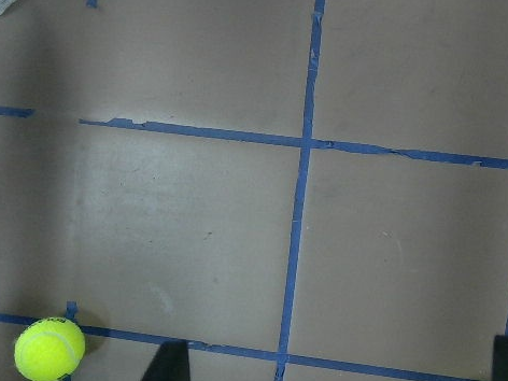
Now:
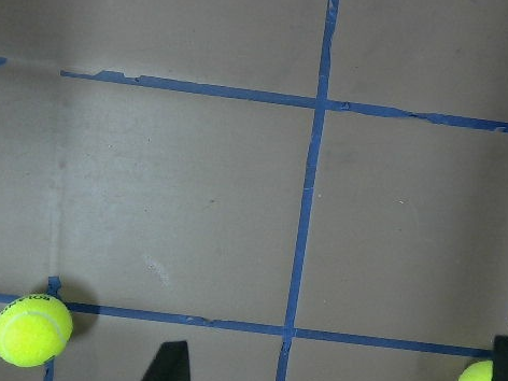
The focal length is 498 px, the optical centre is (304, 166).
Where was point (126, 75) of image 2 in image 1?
[134, 122]
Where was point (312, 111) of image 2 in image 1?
[299, 150]
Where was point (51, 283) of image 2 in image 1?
[68, 308]
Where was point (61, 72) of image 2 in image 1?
[80, 120]
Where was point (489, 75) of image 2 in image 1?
[463, 113]
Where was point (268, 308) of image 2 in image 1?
[262, 334]
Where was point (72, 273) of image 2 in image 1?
[87, 299]
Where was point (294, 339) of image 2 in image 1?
[287, 365]
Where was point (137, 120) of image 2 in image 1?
[143, 160]
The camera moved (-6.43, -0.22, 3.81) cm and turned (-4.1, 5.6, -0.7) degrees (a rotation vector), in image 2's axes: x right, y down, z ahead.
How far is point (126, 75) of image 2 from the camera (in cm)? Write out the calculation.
In image 1: (134, 122)
Lens distortion: small
With the camera's turn undone = (134, 122) rotated by (4.1, -5.6, 0.7) degrees = (76, 81)
Shift in x = 76 - 126 = -50 px
Pixels from centre = 76 - 304 = -228 px
Depth = (focal length * move right - pixels from centre * move ahead) / shift = (498 * (-6.43) - (-228) * 3.81) / (-50) = (-3202.14 - (-868.68)) / (-50) = -2333.46 / (-50) = 46.7 cm
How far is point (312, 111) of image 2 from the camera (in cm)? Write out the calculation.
In image 1: (299, 150)
Lens distortion: small
With the camera's turn undone = (299, 150) rotated by (4.1, -5.6, 0.7) degrees = (250, 114)
Shift in x = 250 - 312 = -62 px
Pixels from centre = 250 - 304 = -54 px
Depth = (focal length * move right - pixels from centre * move ahead) / shift = (498 * (-6.43) - (-54) * 3.81) / (-62) = (-3202.14 - (-205.74)) / (-62) = -2996.4 / (-62) = 48.3 cm
